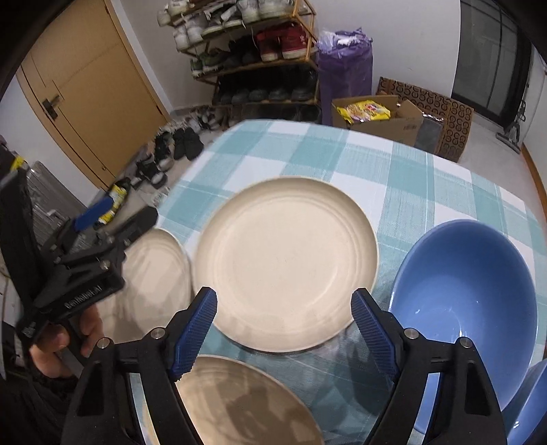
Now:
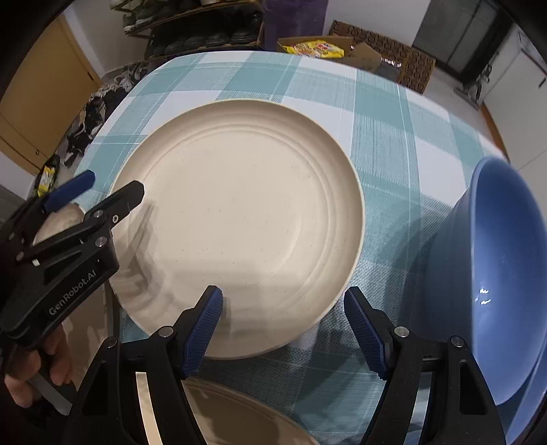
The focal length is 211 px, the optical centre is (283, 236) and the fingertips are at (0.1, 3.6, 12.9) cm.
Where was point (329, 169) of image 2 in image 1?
[360, 235]
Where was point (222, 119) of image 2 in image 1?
[287, 190]
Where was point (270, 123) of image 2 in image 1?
[321, 196]
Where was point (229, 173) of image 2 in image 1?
[292, 232]
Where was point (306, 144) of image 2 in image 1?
[346, 215]
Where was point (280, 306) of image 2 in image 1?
[313, 326]
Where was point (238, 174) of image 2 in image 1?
[298, 233]
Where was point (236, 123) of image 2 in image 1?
[297, 194]
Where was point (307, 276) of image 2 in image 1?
[335, 307]
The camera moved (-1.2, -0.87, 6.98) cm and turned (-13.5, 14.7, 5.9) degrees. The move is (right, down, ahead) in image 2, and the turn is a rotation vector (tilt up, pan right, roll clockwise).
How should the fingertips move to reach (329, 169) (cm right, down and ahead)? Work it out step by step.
In image 1: (360, 235)
Lens distortion: too large to triangulate
Estimated depth ~ 14.7 cm
Right of the camera ~ 3.4 cm
Down from the camera ~ -4.9 cm
Offset = (right, down, depth) - fingertips = (3.4, -4.9, 14.7) - (0.1, 3.6, 12.9) = (3.3, -8.5, 1.8) cm
Between the fingers? no
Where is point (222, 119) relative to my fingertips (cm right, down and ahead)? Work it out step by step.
In image 1: (287, 190)
Lens distortion: too large to triangulate
Estimated depth ~ 15.8 cm
Right of the camera ~ -5.4 cm
Down from the camera ~ -10.3 cm
Offset = (right, down, depth) - fingertips = (-5.4, -10.3, 15.8) - (0.1, 3.6, 12.9) = (-5.5, -13.9, 2.9) cm
Between the fingers? no
